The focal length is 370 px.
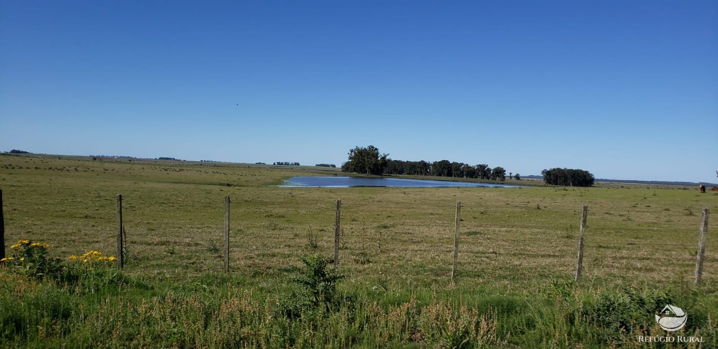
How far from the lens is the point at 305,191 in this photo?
185 feet

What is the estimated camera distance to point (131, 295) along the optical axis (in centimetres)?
697

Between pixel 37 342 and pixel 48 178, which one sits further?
pixel 48 178

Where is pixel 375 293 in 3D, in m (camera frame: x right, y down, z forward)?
(0.34, 2.39, 7.48)

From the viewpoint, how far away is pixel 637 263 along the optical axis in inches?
534

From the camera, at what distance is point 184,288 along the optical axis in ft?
26.1

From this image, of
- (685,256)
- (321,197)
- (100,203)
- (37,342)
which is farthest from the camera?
(321,197)

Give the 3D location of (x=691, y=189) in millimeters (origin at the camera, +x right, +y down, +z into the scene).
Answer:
(53245, 2445, 59812)

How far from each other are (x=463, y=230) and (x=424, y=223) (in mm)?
4021

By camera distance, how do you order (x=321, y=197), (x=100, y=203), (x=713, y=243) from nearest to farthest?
(x=713, y=243) → (x=100, y=203) → (x=321, y=197)

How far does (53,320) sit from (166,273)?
4769 mm

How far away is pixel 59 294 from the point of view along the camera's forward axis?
634 centimetres

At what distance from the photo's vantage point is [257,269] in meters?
11.3

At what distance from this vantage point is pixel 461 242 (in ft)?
57.5

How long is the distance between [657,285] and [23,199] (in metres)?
38.8

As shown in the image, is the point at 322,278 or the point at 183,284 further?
the point at 183,284

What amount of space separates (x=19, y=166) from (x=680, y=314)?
93676mm

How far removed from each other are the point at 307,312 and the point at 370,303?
118 cm

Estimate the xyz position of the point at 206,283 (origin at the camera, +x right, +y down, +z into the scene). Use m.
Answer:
(-3.61, 2.58, 8.82)

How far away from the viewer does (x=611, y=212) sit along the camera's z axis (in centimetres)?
3291

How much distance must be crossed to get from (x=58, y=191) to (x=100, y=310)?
3905 centimetres

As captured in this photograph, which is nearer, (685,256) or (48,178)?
(685,256)

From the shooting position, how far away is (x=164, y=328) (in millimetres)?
5266
